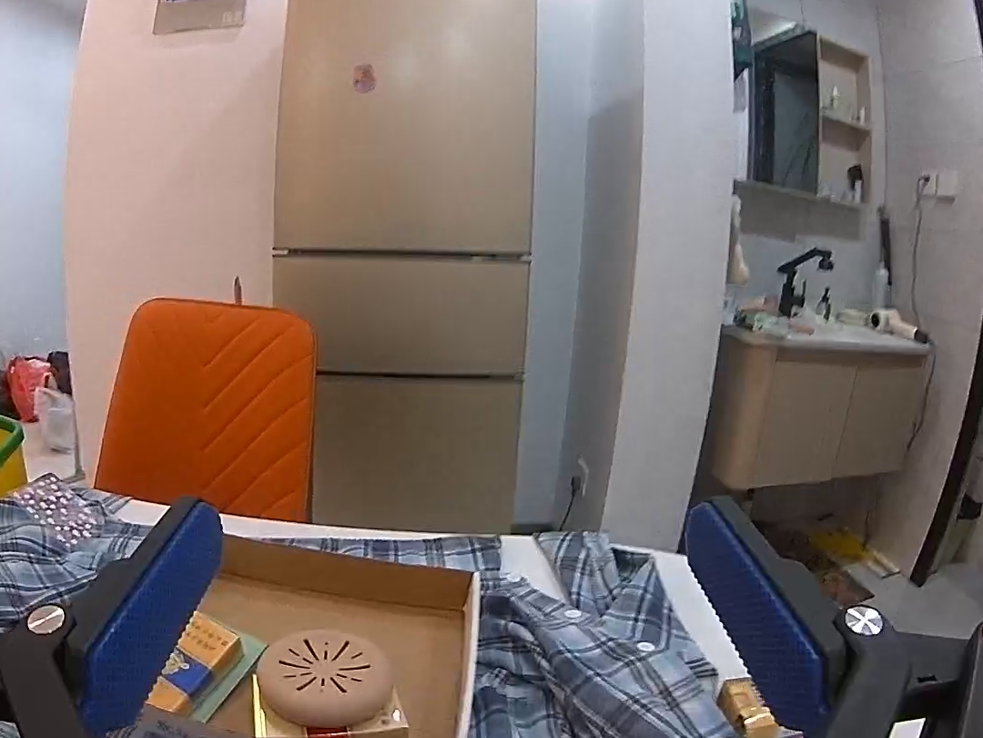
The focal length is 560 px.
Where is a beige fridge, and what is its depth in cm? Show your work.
Location: (408, 94)
Endpoints: (275, 207), (530, 215)
Span in the image = sqrt((530 - 275)^2 + (215 - 207)^2) = 255 px
Real span: about 50.5 cm
Distance from the camera = focal length * real span / span in the image = 560 * 50.5 / 255 = 110.9 cm
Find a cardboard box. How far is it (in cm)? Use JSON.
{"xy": [271, 591], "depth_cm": 39.3}
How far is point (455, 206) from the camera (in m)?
1.068
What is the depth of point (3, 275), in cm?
239.7
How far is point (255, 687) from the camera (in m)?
0.271
